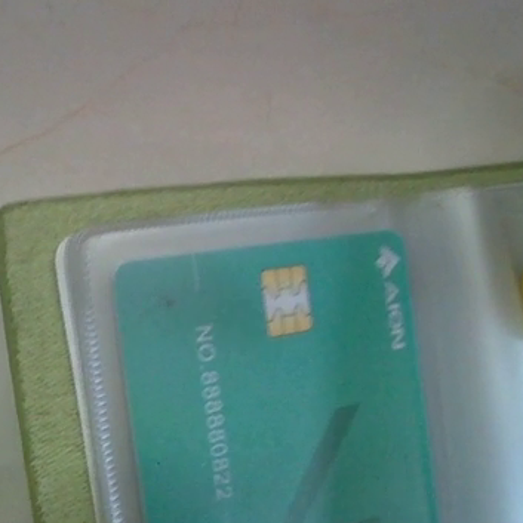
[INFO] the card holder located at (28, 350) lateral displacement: left by 3.3 cm
